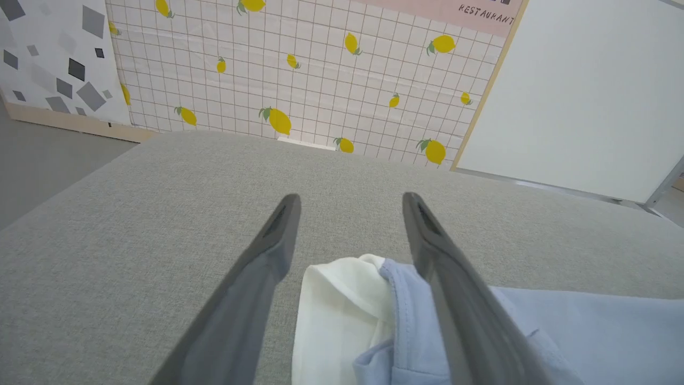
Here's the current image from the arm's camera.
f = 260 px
Question: Which one is more distant from the lens: the point at (x=474, y=166) or the point at (x=194, y=92)?
Options: the point at (x=194, y=92) | the point at (x=474, y=166)
Answer: the point at (x=474, y=166)

Question: For this image, is the camera closer to the point at (x=180, y=238) or not, when compared with the point at (x=470, y=125)?
Options: No | Yes
Answer: Yes

Question: How far into the scene is the point at (x=247, y=113), counting from the camera?
Options: 2.020 meters | 4.331 meters | 0.942 meters
Answer: 0.942 meters

